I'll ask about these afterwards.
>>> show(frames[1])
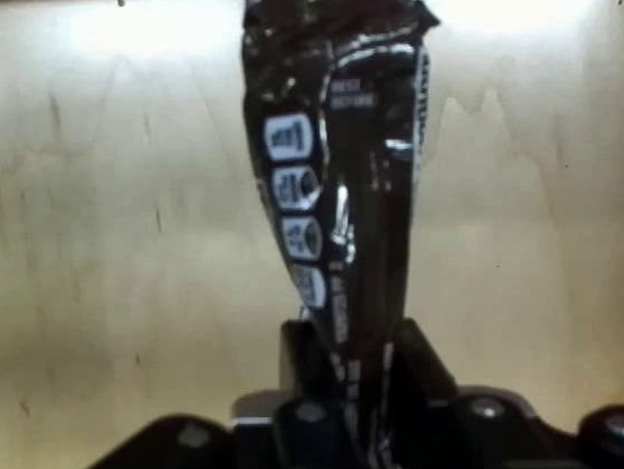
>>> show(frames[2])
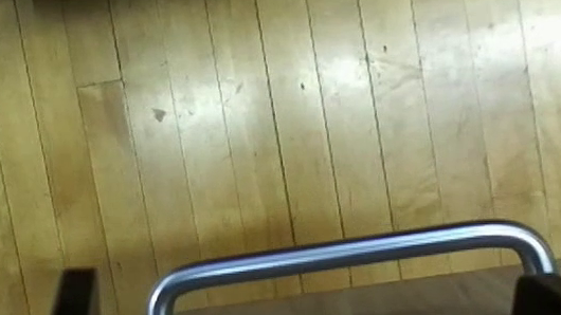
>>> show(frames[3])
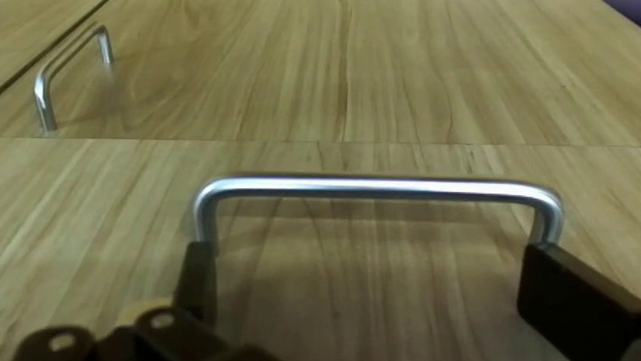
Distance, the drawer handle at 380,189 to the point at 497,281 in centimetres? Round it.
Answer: 5 cm
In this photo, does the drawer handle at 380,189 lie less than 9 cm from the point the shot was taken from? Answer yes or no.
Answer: no
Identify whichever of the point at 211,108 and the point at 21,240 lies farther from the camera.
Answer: the point at 211,108
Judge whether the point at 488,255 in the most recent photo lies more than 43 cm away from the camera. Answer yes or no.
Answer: no
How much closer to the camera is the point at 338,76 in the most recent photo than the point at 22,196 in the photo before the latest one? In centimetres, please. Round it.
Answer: 57 cm
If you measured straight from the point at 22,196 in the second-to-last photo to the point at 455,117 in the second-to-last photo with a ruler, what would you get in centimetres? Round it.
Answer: 53 cm
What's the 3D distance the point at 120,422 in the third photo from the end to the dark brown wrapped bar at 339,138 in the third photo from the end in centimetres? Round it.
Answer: 20 cm
